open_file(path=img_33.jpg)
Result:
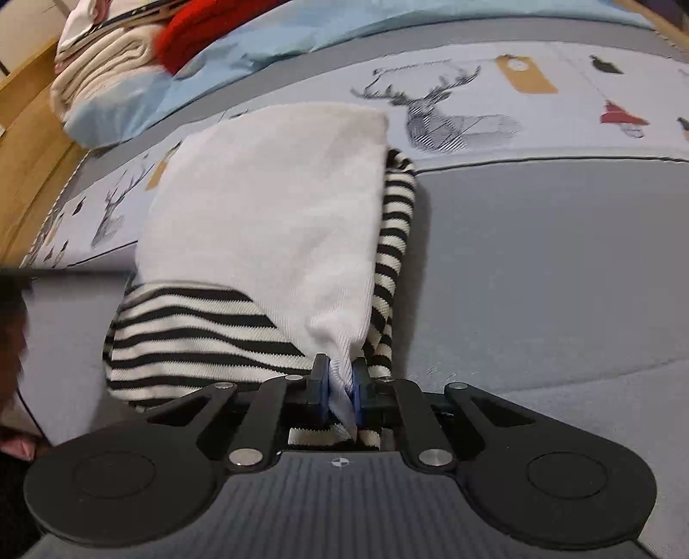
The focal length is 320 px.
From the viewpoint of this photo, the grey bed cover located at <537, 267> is 20 cm away.
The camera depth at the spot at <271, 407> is 8 cm.
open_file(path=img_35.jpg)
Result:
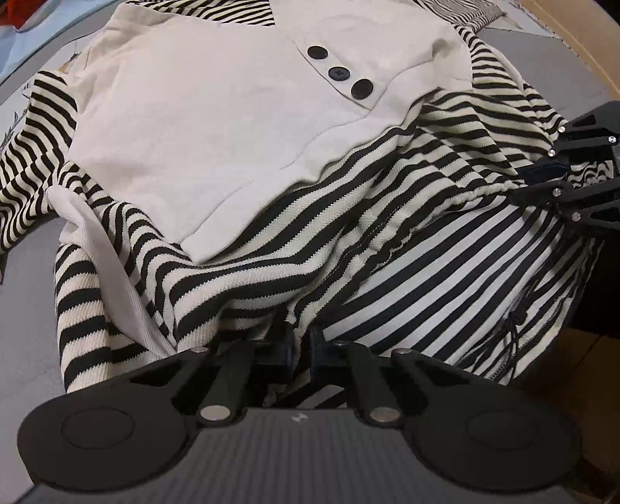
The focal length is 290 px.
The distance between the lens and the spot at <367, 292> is 18 cm.
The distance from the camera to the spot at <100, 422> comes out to 5 cm.
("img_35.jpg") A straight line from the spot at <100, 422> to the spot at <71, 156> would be 26 cm long.
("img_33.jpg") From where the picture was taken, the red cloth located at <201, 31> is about 56 cm away.
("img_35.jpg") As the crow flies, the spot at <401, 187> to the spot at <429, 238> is 4 cm.
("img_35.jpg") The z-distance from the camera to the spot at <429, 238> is 19 cm.
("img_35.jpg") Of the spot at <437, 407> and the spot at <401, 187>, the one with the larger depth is the spot at <401, 187>.
